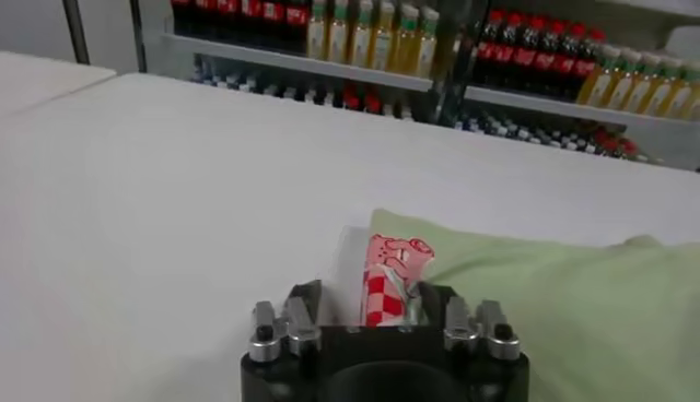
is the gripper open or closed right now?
it looks open
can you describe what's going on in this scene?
a black gripper is over a white tabletop, with a small red and pink wrapper with a cartoon pig on it right by its jaws. a light green cloth lies to the right. behind the table there are shelves full of bottled drinks, some dark with red caps and some yellow.
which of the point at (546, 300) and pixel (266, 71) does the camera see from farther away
Pixel (266, 71), it's more distant.
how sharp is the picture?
it's a bit soft and blurry, especially toward the back.
